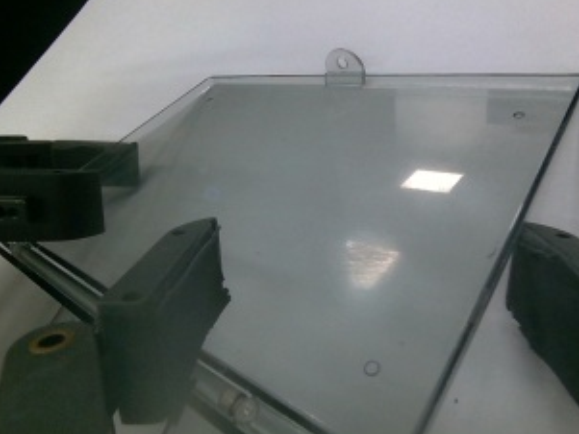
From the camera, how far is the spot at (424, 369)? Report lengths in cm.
About 9.1 centimeters

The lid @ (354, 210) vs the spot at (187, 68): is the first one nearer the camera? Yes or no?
Yes

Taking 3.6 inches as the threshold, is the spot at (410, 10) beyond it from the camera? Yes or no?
Yes

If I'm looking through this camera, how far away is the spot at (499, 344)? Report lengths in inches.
About 3.9 inches

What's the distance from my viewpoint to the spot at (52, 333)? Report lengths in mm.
About 66 millimeters

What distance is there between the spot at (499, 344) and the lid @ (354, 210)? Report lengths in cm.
About 5.6 centimeters

